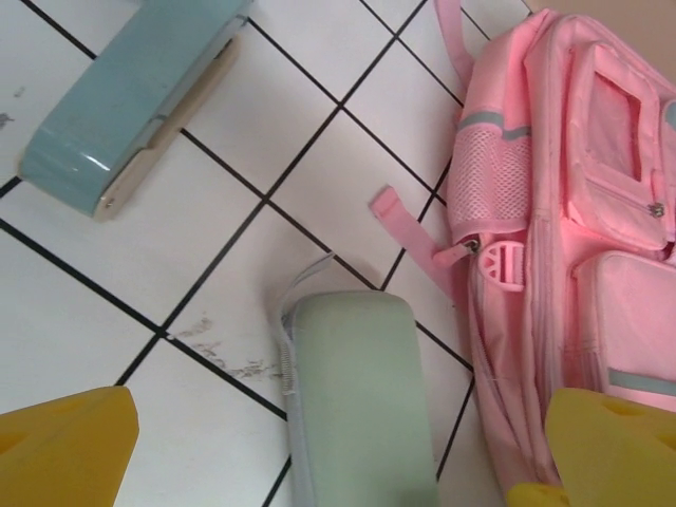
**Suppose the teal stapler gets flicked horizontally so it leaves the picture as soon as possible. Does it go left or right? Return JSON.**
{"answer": "left"}

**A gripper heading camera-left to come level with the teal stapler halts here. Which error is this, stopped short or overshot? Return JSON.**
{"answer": "stopped short"}

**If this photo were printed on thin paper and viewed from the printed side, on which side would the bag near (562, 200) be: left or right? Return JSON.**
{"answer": "right"}

